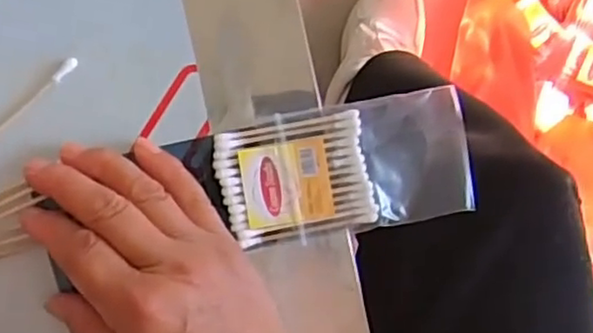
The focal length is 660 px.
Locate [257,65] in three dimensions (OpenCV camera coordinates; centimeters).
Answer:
(-2.0, -5.1, 33.6)

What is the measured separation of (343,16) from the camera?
0.817m

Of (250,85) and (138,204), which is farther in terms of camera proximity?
(250,85)

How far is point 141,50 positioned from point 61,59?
0.038 meters

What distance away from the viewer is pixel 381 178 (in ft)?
1.113

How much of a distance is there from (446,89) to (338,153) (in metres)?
0.068

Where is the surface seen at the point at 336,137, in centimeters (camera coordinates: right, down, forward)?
(2.0, -1.4, 33.3)

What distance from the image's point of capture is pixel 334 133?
1.093ft

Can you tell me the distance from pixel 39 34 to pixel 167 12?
0.061 meters

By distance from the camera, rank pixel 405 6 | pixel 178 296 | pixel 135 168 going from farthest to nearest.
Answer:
pixel 405 6, pixel 135 168, pixel 178 296

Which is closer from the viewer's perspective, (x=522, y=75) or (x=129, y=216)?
(x=129, y=216)

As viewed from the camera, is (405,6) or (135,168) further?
(405,6)

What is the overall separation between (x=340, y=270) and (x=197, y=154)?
0.309ft

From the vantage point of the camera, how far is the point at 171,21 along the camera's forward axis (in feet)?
1.077

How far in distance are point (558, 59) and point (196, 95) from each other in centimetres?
56.8

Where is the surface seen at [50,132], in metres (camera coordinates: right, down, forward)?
(-0.118, -0.016, 0.316)

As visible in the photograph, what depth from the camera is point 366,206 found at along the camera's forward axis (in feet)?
1.096

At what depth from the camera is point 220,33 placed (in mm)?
334

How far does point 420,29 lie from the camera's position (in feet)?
2.583

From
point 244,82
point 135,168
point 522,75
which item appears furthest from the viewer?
point 522,75

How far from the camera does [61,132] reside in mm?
318

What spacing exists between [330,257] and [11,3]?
0.196m

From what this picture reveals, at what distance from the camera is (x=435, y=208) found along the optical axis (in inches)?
13.47
